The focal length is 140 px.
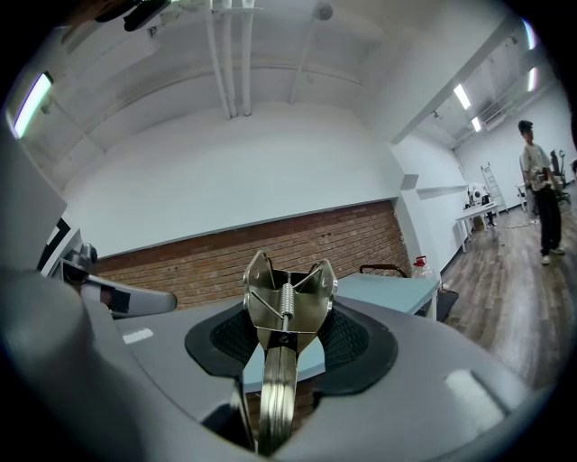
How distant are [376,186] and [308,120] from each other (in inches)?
45.43

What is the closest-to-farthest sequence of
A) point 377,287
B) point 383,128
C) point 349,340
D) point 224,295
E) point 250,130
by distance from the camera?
point 349,340, point 377,287, point 224,295, point 250,130, point 383,128

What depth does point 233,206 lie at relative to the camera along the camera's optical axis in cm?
101.9

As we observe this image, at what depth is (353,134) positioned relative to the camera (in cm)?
151.9

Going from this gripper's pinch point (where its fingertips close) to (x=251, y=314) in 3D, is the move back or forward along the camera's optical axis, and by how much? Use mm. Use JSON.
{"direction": "back", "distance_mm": 30}

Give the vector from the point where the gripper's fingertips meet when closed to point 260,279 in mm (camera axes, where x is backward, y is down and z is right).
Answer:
(12, -16, -15)

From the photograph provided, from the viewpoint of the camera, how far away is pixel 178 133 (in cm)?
107.5

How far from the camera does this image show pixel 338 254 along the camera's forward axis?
123.3 centimetres

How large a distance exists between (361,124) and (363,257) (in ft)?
6.564

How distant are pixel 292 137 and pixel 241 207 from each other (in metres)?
0.948

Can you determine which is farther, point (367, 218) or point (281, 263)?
point (367, 218)

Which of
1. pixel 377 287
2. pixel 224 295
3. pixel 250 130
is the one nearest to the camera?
pixel 377 287

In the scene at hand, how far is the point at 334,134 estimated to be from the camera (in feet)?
4.718

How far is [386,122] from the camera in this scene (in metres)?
1.289

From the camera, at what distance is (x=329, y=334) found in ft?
0.262

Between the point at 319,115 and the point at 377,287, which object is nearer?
the point at 377,287

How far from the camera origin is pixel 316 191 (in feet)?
3.895

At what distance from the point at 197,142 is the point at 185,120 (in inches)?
21.16

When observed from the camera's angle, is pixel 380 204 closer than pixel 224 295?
No

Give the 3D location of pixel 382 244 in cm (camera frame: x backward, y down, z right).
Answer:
(-136.2, 17.2, 105.6)

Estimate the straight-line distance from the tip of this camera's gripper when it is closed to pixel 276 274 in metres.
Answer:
0.016

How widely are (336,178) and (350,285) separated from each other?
0.994 m

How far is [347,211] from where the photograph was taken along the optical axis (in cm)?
136.2

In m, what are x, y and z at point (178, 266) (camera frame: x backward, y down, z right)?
(-0.945, 0.324, -0.959)

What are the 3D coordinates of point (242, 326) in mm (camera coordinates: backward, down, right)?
(-73, 62, -30)

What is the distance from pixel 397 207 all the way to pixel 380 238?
1.749ft

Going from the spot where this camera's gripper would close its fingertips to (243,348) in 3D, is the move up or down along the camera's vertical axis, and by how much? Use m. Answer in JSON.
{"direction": "down", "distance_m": 0.029}
